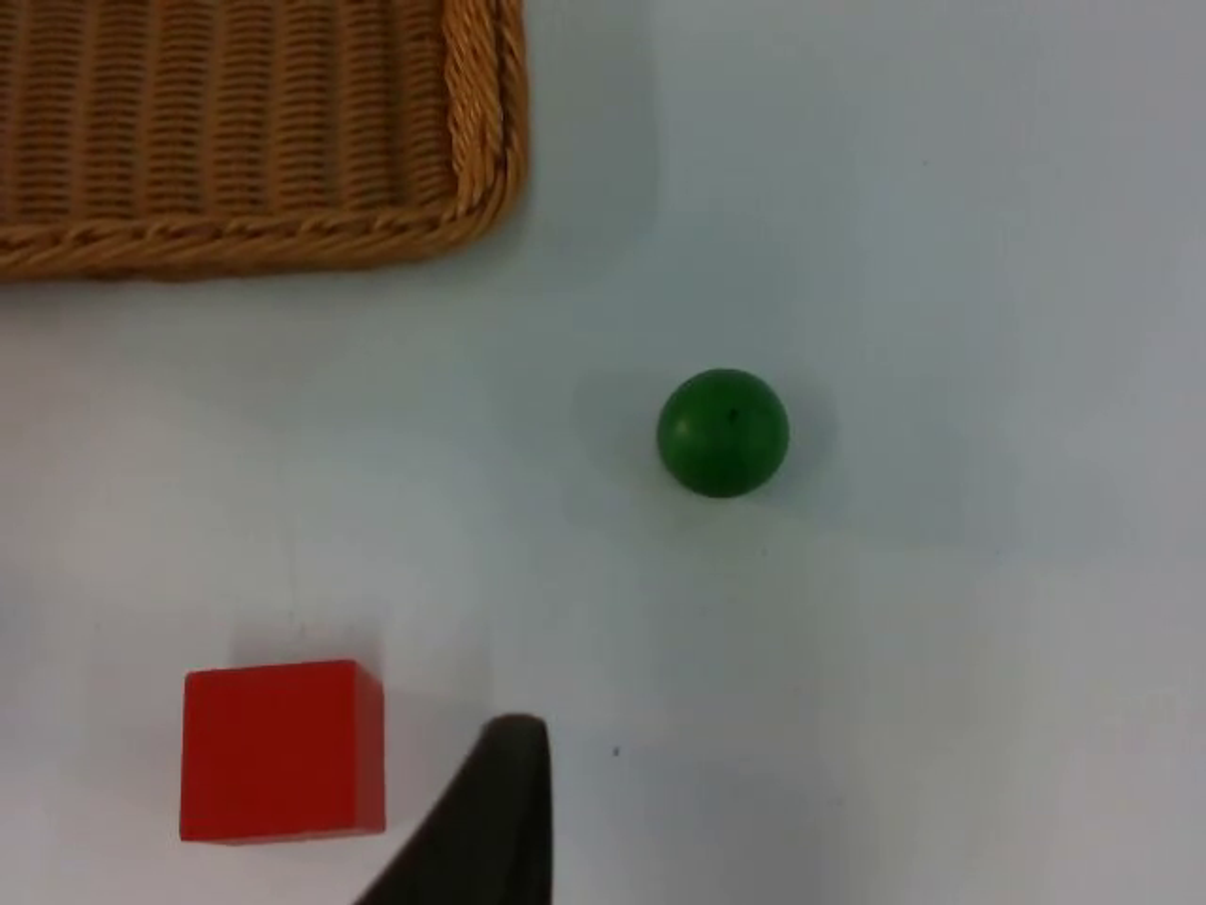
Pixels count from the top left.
Query: For someone looking through this camera's viewfinder, is the basket located at (191, 140) on their right or left?
a) right
b) left
Result: b
Query: If the red cube located at (283, 762) and the green ball located at (722, 425) traded places, would the red cube located at (283, 762) end up to the right or left of the green ball located at (722, 425)?
a) left
b) right
Result: b
Query: If x increases rightward in the image, is the image x of the green ball located at (722, 425) minus the image x of the red cube located at (283, 762) negative or positive?
a) negative
b) positive
Result: b
